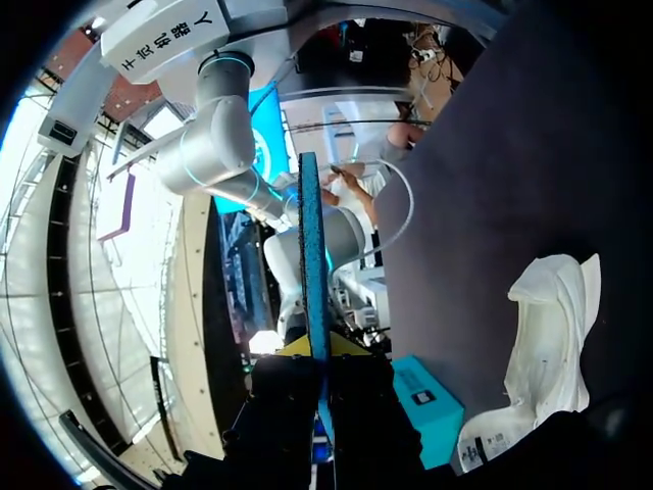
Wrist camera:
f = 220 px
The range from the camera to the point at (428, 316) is 55.3cm.
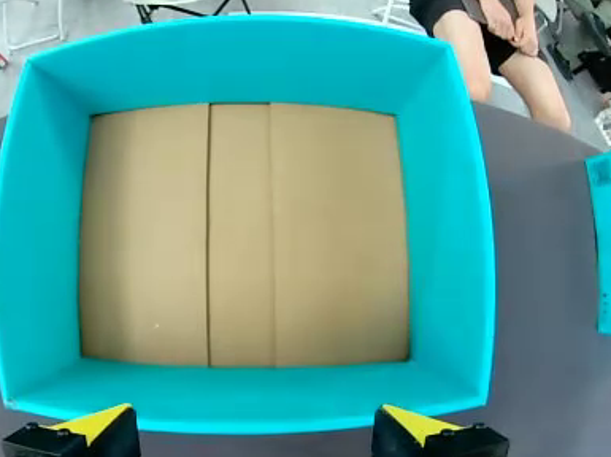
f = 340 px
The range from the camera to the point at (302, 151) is 35.1cm.
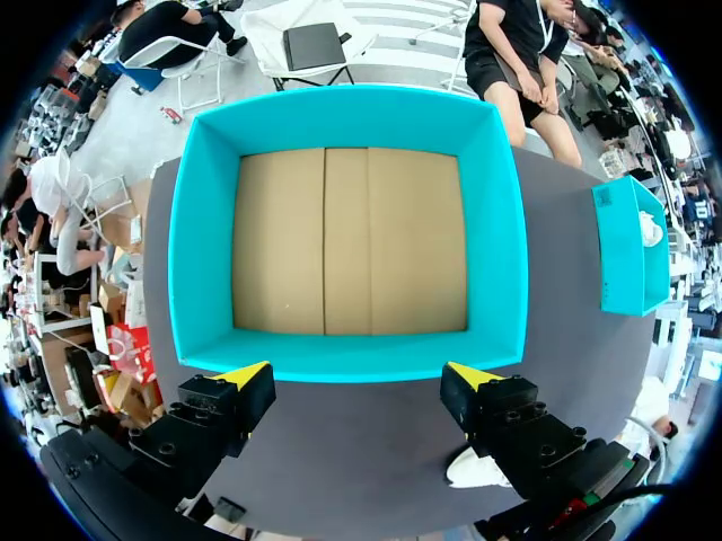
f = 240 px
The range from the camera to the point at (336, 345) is 28.5cm.
